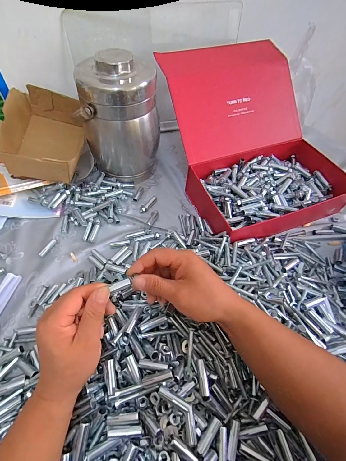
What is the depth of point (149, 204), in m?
0.502
